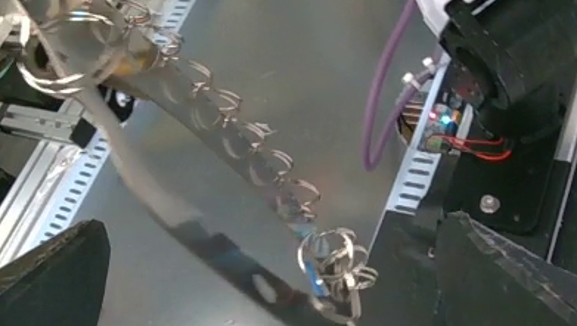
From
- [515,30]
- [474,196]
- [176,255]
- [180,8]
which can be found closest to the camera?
[515,30]

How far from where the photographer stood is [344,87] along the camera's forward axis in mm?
606

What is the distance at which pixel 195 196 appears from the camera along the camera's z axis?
61.8 cm

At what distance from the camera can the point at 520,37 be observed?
393mm

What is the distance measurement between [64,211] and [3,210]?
4.04 inches

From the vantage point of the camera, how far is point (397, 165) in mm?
538

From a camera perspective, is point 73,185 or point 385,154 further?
point 73,185

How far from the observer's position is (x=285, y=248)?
544 mm

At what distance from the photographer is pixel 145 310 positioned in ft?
1.889

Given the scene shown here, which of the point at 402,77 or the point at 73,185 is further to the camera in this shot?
the point at 73,185

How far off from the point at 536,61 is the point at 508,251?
1.018 ft

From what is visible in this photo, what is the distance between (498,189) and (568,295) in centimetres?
40.5

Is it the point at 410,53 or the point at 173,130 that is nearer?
the point at 410,53

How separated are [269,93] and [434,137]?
185mm

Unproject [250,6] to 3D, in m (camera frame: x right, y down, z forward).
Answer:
(-0.044, -0.179, 0.727)

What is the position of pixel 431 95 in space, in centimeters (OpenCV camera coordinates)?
(12.5, -5.9, 55.8)

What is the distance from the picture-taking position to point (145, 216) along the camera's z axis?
24.90 inches

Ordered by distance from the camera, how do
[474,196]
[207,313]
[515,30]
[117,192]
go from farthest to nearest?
[117,192]
[207,313]
[474,196]
[515,30]

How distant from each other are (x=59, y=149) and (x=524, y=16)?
54.7 centimetres

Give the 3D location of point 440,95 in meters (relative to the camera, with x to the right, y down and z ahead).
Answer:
(0.132, -0.059, 0.554)

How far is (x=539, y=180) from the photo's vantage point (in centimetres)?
47.4

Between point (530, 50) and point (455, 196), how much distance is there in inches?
5.60

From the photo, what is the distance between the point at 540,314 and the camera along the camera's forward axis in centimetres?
9.5
